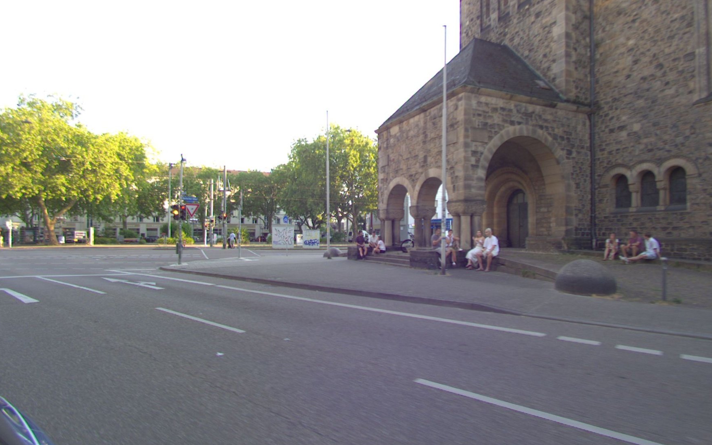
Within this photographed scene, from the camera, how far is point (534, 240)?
61.6 ft

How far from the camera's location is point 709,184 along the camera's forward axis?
14.3 metres

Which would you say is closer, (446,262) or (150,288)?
(150,288)

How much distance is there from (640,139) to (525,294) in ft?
37.2

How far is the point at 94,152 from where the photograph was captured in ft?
170

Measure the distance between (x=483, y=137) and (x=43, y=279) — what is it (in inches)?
647

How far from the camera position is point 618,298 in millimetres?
8931

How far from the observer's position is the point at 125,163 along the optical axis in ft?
198

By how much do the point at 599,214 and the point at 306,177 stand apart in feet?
193

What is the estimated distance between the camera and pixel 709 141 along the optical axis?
47.1 ft

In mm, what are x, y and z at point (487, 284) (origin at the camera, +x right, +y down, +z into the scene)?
(3581, 1638, 11080)

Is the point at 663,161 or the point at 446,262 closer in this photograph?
the point at 446,262

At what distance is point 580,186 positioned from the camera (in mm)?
17779

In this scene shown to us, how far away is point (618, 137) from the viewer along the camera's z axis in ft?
56.4

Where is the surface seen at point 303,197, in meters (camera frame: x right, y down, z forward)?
(-8.95, -4.21, 69.32)

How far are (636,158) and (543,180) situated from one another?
351cm

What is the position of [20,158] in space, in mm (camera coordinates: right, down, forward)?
(-41154, -7577, 49231)

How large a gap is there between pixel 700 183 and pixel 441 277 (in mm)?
10105

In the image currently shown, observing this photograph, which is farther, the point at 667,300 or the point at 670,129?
the point at 670,129

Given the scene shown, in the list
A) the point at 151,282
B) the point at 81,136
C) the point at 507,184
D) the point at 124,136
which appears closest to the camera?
the point at 151,282

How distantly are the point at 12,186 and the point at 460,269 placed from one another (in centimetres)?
5591

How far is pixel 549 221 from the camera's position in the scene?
18204 mm

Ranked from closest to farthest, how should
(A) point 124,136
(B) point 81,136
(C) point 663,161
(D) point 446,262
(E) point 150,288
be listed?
1. (E) point 150,288
2. (D) point 446,262
3. (C) point 663,161
4. (B) point 81,136
5. (A) point 124,136
